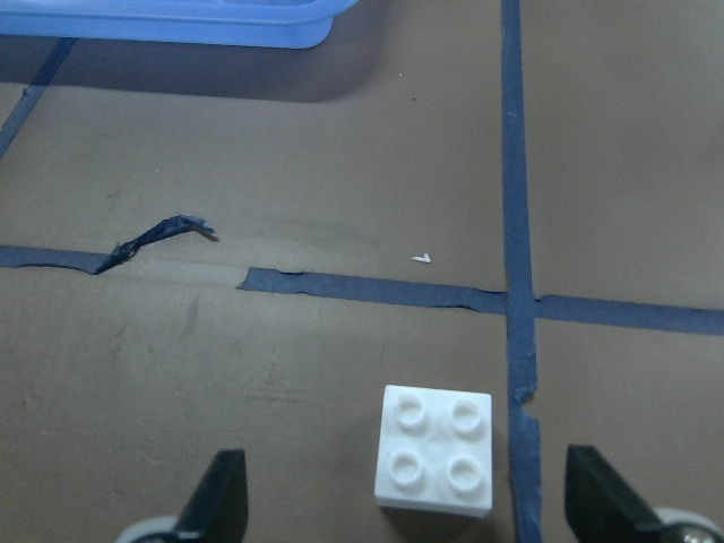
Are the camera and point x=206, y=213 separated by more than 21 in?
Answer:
no
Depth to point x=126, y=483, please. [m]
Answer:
0.166 m from the camera.
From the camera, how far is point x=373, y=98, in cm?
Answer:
Depth: 25.4 cm.
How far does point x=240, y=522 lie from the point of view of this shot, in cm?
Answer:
Somewhere near 13.9 cm.
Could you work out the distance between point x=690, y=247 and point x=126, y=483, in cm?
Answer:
Approximately 21.8 cm.
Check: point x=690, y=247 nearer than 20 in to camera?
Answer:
yes
